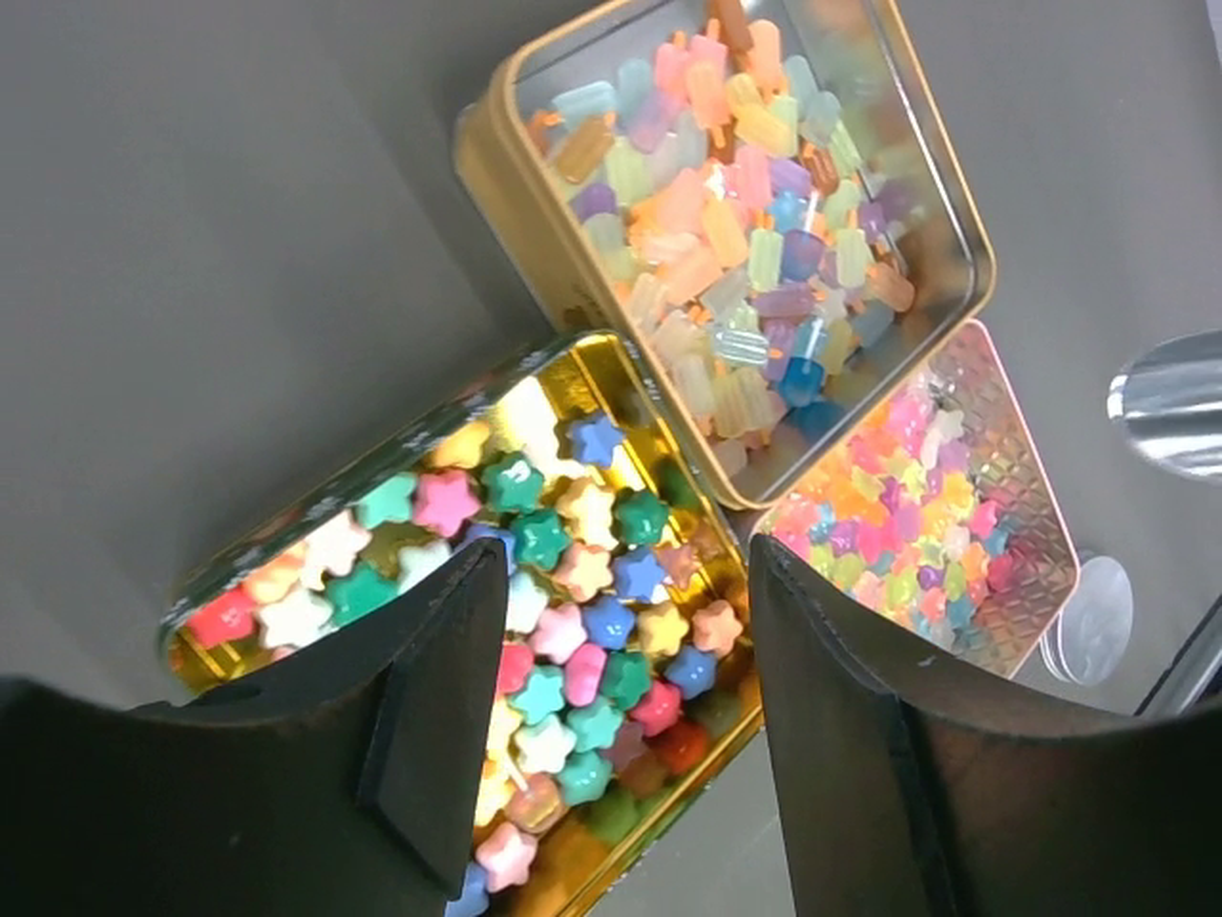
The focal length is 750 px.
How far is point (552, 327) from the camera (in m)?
0.299
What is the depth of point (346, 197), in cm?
26.0
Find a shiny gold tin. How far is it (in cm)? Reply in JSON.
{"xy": [854, 42], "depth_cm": 33.0}
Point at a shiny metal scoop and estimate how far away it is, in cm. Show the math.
Location: (1165, 402)
Opposite edges: (1164, 342), (1164, 469)
Span in the image = 469 - 342 = 127 px
Physical span ≈ 4.3 cm
Distance = focal length × physical span / span in the image = 750 × 4.3 / 127 = 25.4 cm
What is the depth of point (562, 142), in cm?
28.6
